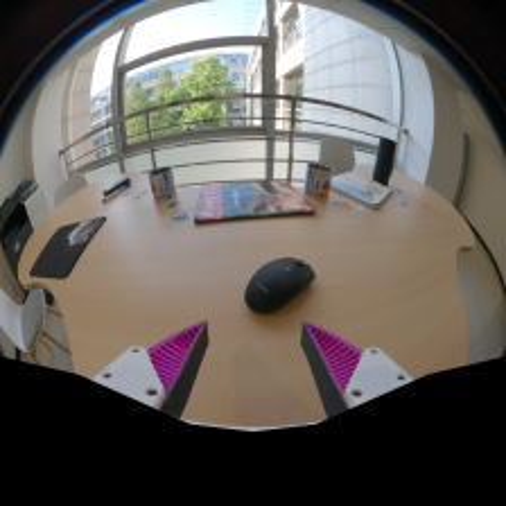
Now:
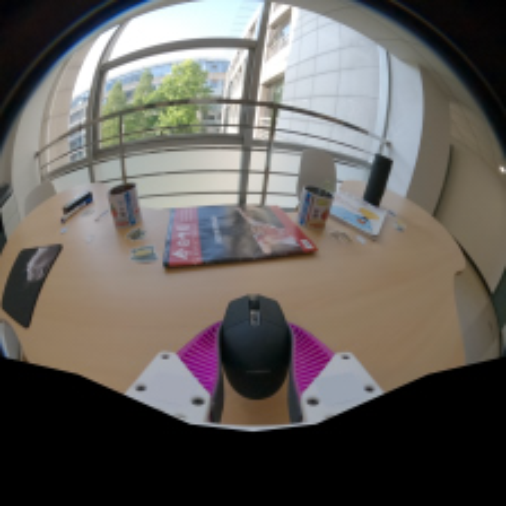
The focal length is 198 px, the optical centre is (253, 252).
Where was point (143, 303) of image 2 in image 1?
[177, 245]
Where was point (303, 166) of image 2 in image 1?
[323, 153]
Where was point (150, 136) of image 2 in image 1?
[176, 131]
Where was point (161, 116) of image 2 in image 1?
[186, 111]
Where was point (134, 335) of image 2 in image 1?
[168, 263]
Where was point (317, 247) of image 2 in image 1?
[317, 210]
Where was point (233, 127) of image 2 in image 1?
[257, 119]
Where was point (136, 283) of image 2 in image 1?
[173, 233]
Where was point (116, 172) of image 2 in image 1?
[147, 165]
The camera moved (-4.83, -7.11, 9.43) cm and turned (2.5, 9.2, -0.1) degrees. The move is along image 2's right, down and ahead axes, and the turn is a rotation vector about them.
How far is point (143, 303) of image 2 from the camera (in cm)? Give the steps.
Match in image 1: (177, 245)
Lens distortion: too large to triangulate
Depth by eye ≈ 23.8 cm
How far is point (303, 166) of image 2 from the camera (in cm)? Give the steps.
Match in image 1: (323, 153)
Lens distortion: too large to triangulate
Depth by eye ≈ 126.9 cm
